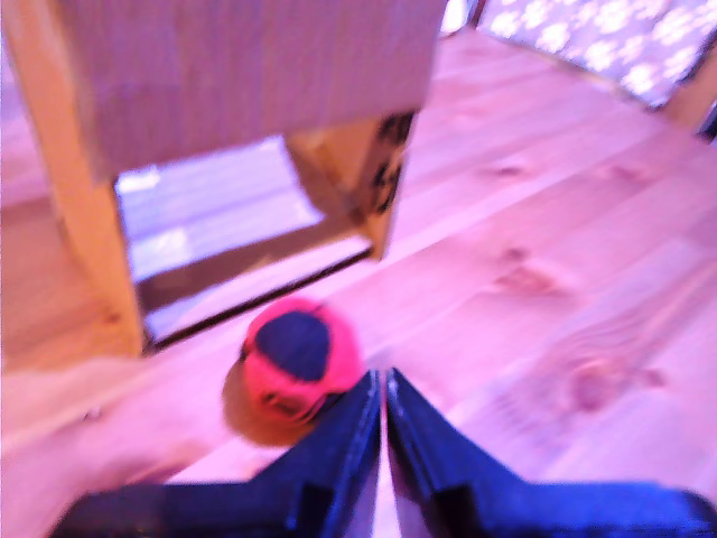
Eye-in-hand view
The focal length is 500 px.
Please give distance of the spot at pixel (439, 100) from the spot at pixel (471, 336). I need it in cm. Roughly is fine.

30

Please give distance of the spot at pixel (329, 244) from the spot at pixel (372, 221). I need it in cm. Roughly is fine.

3

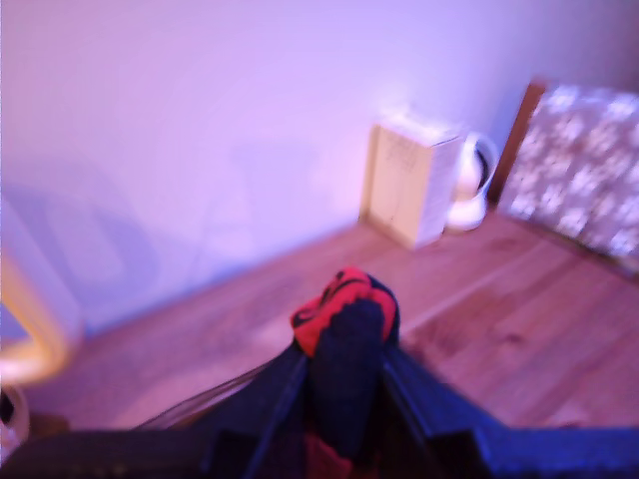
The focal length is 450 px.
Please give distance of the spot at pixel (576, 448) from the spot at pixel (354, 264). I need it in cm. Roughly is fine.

49

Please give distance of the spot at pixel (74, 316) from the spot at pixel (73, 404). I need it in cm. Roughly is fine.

16

